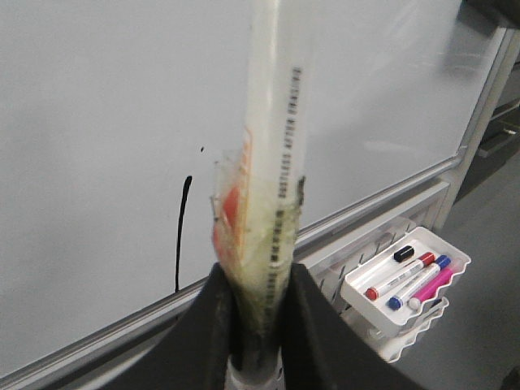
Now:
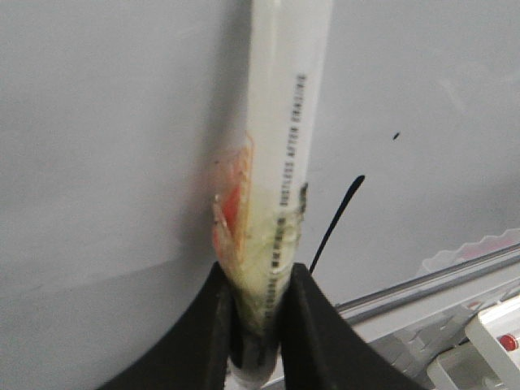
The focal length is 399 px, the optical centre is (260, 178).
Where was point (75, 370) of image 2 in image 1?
[18, 350]
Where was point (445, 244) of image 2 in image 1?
hidden
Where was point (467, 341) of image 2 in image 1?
[349, 306]
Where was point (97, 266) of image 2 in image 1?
[22, 259]
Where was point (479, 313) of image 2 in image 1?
[345, 276]
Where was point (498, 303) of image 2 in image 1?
[359, 266]
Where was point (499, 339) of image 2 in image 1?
[365, 294]
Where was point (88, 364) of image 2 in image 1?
[26, 344]
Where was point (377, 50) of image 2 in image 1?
[168, 103]
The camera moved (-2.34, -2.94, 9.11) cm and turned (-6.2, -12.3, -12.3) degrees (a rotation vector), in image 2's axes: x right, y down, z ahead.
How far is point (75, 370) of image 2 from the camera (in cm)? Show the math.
In image 1: (18, 350)
Lens distortion: small
Corrected for the turn = (18, 350) rotated by (6.2, 12.3, 12.3) degrees = (106, 248)
Disparity in y = 248 - 370 = -122 px
Pixels from centre = 248 - 178 = 70 px
Depth = (focal length * move down - pixels from centre * move ahead) / disparity = (399 * (-2.94) - 70 * 9.11) / (-122) = (-1173.06 - 637.7) / (-122) = -1810.76 / (-122) = 14.8 cm
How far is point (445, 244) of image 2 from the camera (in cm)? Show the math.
In image 1: hidden, so can't triangulate
Estimated depth: about 22.5 cm
